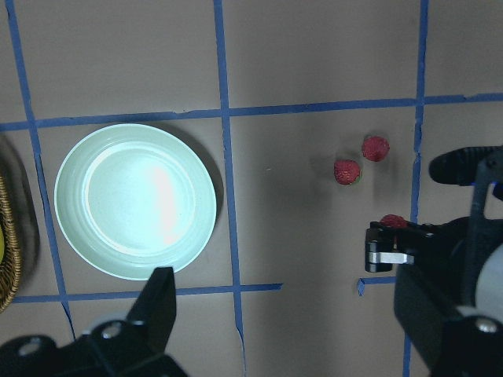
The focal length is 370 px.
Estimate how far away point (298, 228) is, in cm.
48.7
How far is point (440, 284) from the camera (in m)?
0.219
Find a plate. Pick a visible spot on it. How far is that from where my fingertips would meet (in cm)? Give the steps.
Where the fingertips would meet: at (284, 276), depth ~ 15.9 cm
Plate: at (135, 199), depth ~ 47.1 cm
Forward = object depth - fingertip depth = 47.1 - 15.9 = 31.2 cm
Right of the fingertips ~ -16.8 cm
Down from the fingertips ~ -2.2 cm
Total distance = sqrt(forward**2 + right**2 + down**2) = sqrt(31.2**2 + (-16.8)**2 + (-2.2)**2) = 35.5 cm
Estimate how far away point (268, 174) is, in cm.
47.0
